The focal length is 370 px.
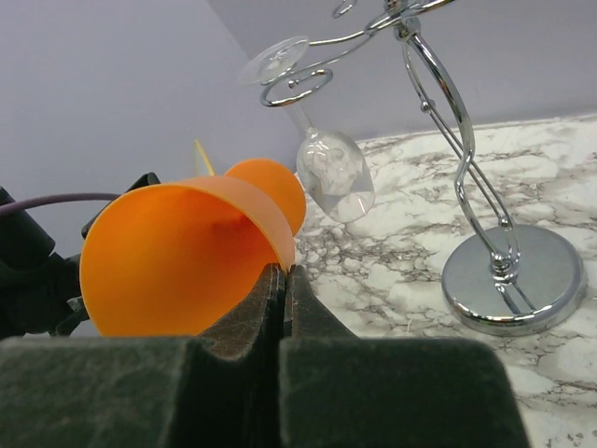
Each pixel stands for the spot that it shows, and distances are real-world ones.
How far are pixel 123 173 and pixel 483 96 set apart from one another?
0.721m

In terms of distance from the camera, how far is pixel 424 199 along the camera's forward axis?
609 mm

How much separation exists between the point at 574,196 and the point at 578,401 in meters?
0.259

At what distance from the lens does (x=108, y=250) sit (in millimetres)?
154

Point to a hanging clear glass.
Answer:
[335, 172]

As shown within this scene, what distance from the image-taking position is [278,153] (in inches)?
39.90

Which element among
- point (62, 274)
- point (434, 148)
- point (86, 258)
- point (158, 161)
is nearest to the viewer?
point (86, 258)

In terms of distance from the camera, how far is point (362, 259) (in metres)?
0.590

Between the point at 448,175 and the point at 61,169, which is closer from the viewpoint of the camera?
the point at 448,175

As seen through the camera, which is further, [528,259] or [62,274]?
[528,259]

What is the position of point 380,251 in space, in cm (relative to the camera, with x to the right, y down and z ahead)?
(12.5, 3.9, 58.0)

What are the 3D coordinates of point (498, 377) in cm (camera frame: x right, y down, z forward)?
(1.7, 1.3, 3.2)

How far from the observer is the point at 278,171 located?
29.4cm

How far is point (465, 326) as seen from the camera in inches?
16.31

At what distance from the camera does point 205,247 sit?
198 millimetres

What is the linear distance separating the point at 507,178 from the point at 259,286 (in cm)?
53.4

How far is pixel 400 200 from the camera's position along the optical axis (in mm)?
643

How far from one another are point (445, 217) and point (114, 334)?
1.650 ft
